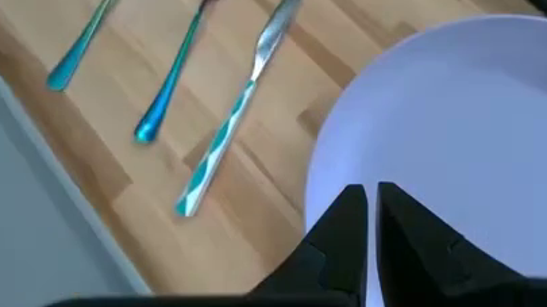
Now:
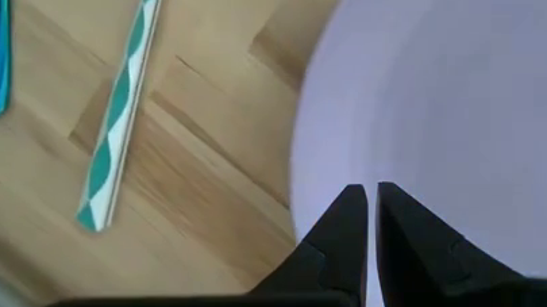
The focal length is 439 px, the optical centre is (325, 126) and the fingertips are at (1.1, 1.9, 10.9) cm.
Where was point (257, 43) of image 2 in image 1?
[300, 117]
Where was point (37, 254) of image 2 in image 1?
[140, 233]
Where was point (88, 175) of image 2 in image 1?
[189, 180]
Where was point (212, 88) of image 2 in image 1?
[271, 139]
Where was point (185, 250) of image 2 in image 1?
[233, 239]
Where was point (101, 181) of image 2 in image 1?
[197, 184]
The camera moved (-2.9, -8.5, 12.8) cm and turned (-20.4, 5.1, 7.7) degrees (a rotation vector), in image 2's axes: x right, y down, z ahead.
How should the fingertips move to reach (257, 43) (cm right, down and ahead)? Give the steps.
In image 1: (300, 117)
Lens distortion: small
Corrected for the turn = (300, 117) rotated by (20.4, -5.1, -7.7) degrees = (245, -41)
Parallax in y = -41 - 43 = -84 px
Pixels from centre = -41 - 126 = -167 px
Depth = (focal length * move down - pixels from centre * move ahead) / parallax = (439 * (-8.5) - (-167) * 12.8) / (-84) = (-3731.5 - (-2137.6)) / (-84) = -1593.9 / (-84) = 19.0 cm
Right of the camera = (x - centre x) * depth / focal length = (257 - 325) * 19.0 / 439 = -2.9 cm
Down from the camera = (y - centre y) * depth / focal length = (43 - 126) * 19.0 / 439 = -3.6 cm
Offset = (right, down, depth) - fingertips = (-2.9, -3.6, 19.0) - (1.1, 1.9, 10.9) = (-4.0, -5.5, 8.1) cm
Is that point where the fingertips would close? no
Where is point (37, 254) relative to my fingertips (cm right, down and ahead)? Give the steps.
In image 1: (140, 233)
Lens distortion: small
Corrected for the turn = (140, 233) rotated by (20.4, -5.1, -7.7) degrees = (105, 103)
Parallax in y = 103 - 254 = -151 px
Pixels from centre = 103 - 126 = -23 px
Depth = (focal length * move down - pixels from centre * move ahead) / parallax = (439 * (-8.5) - (-23) * 12.8) / (-151) = (-3731.5 - (-294.4)) / (-151) = -3437.1 / (-151) = 22.8 cm
Right of the camera ~ -15.2 cm
Down from the camera ~ 6.8 cm
Offset = (right, down, depth) - fingertips = (-15.2, 6.8, 22.8) - (1.1, 1.9, 10.9) = (-16.3, 4.9, 11.9) cm
Is that point where the fingertips would close? no
